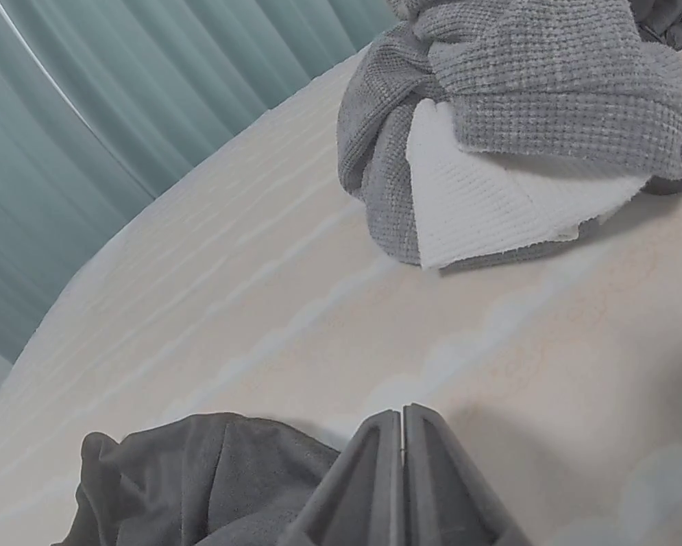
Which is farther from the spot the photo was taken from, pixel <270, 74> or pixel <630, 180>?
Pixel <270, 74>.

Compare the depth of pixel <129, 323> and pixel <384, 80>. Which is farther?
Pixel <129, 323>.

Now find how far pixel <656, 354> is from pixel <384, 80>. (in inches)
About 7.5 inches.

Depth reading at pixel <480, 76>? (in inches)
About 3.8 inches.

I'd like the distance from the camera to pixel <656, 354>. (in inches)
About 3.1 inches.

